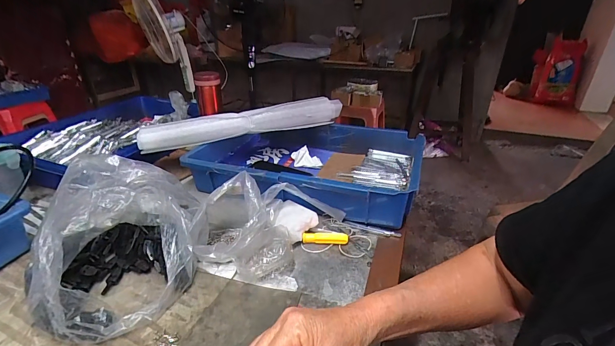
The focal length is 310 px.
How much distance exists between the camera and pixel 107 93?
2410 mm

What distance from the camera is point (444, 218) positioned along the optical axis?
1.480 m

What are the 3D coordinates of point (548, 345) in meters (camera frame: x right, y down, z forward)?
(0.161, 0.115, 0.208)

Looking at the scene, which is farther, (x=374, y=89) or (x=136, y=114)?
(x=374, y=89)

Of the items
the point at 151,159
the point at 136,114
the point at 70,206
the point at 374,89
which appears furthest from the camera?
the point at 374,89

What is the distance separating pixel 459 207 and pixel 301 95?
1.420 m

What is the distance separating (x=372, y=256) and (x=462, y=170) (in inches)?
63.29

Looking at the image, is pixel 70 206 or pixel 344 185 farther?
pixel 344 185

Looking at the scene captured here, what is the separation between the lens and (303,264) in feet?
1.448

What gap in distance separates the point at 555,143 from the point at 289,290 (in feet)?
7.386

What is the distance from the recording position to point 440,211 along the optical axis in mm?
1520

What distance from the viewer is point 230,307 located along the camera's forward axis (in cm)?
37.7

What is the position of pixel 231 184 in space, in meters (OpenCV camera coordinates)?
(-0.110, 0.017, 0.454)

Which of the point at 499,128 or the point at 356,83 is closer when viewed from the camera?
the point at 356,83

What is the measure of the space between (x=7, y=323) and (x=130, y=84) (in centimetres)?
254.8

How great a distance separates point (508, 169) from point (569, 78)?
101.6 cm

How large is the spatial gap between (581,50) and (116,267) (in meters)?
2.892

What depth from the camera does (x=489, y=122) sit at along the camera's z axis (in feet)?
6.890

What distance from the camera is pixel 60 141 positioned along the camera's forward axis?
639 millimetres

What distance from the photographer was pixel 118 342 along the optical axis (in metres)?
0.338

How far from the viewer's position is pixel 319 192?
0.497m

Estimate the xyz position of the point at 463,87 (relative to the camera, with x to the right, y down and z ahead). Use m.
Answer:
(0.903, -0.495, 1.805)

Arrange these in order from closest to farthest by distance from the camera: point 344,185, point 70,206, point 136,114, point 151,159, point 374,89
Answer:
point 70,206 → point 344,185 → point 151,159 → point 136,114 → point 374,89
